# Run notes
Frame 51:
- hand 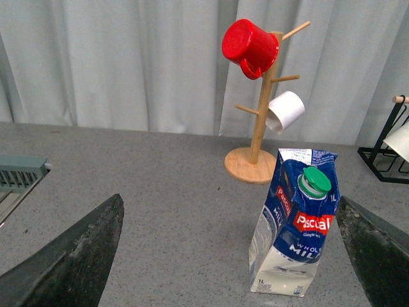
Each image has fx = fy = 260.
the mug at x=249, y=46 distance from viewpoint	39.2 centimetres.
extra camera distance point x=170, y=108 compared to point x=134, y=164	9.7 centimetres.
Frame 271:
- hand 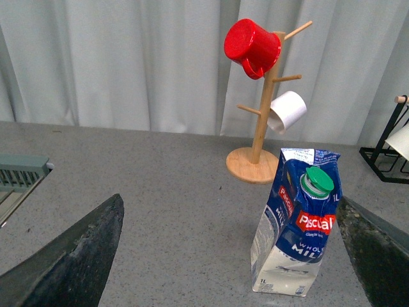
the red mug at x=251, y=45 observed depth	39.1 centimetres.
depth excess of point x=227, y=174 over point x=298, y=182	31.7 centimetres.
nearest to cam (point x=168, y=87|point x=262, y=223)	Point x=262, y=223.
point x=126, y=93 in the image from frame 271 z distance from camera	66.7 centimetres.
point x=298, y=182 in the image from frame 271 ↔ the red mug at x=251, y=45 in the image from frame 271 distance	23.9 centimetres.
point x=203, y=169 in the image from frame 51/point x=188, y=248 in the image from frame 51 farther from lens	Point x=203, y=169 in the image from frame 51.
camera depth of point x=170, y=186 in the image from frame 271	53.5 centimetres.
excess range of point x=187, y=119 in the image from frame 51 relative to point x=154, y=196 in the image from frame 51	19.6 centimetres.
